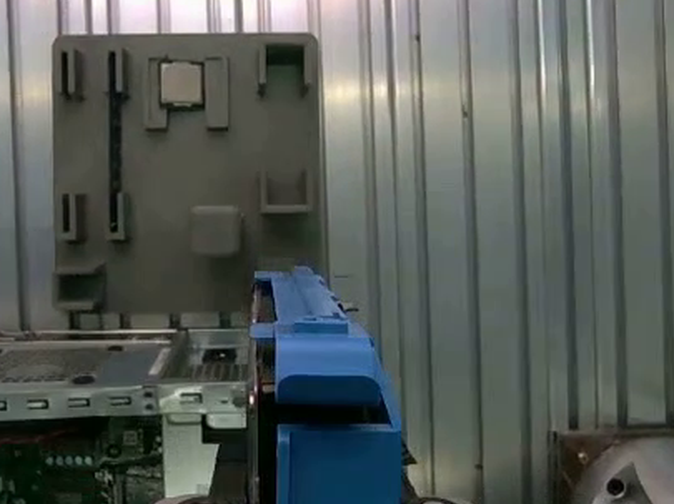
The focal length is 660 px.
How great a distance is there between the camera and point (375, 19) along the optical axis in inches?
20.56

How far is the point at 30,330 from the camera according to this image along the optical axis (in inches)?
19.59

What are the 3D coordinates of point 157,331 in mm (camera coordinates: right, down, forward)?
(-139, 62, 505)

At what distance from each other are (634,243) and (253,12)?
358 millimetres

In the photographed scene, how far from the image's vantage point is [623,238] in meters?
0.559

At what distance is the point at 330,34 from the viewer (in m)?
0.519

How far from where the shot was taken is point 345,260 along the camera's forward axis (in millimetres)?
532

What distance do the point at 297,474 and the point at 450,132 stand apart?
1.486 feet

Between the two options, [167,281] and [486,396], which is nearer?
[167,281]

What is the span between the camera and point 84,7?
493 millimetres

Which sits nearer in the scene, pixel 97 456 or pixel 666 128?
pixel 97 456

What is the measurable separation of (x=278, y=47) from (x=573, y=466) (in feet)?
1.319

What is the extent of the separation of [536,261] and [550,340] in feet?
0.211

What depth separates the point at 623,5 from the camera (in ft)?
1.792

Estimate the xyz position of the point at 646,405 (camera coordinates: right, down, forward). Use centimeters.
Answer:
(24.9, 12.3, 57.0)

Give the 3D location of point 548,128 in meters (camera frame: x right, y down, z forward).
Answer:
(0.168, -0.099, 0.545)

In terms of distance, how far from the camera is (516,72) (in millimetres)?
541

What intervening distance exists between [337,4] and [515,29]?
14.5 cm

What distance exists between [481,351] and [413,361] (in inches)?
2.19

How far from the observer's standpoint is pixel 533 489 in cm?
56.4

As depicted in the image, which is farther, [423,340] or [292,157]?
[423,340]
